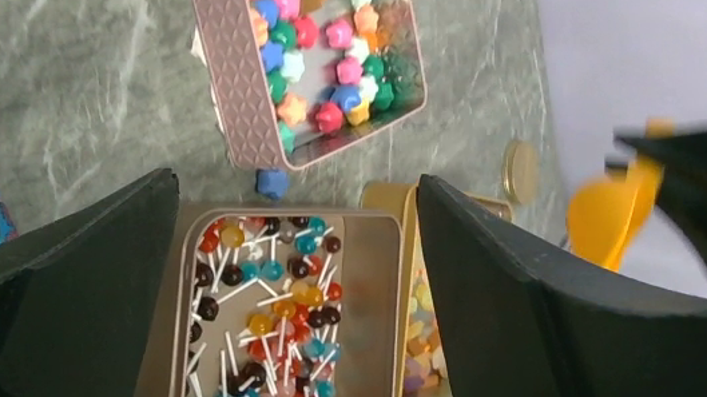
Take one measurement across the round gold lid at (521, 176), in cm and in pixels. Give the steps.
Real span ≈ 8.1 cm
Endpoints: (521, 141), (521, 203)
Span in pixels = 203 − 141 = 62 px
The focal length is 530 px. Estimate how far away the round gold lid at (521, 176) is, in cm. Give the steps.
Depth = focal length × real span / span in pixels = 530 × 8.1 / 62 = 69.2 cm
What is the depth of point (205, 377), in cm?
32.3
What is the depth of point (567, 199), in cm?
83.6
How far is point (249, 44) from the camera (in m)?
0.303
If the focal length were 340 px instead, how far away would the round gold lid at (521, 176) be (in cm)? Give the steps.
Depth = focal length × real span / span in pixels = 340 × 8.1 / 62 = 44.4 cm
